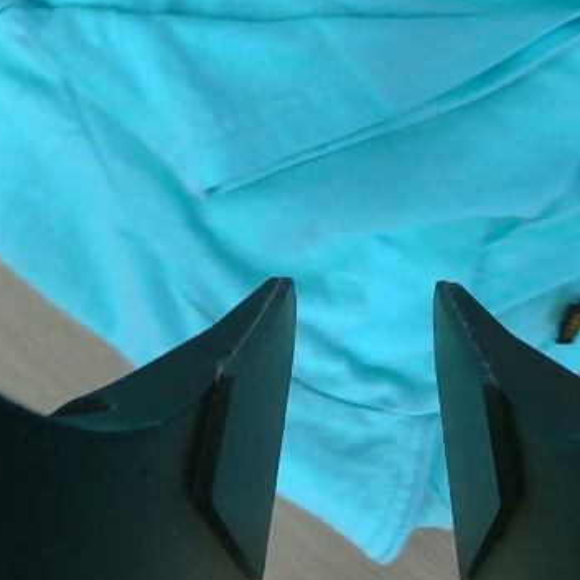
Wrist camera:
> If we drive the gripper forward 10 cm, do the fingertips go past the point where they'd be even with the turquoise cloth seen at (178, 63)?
Yes
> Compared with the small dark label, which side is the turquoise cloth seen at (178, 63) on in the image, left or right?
Left
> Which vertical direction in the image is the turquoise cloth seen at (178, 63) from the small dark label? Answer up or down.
Up
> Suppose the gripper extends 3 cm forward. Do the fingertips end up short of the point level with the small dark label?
Yes
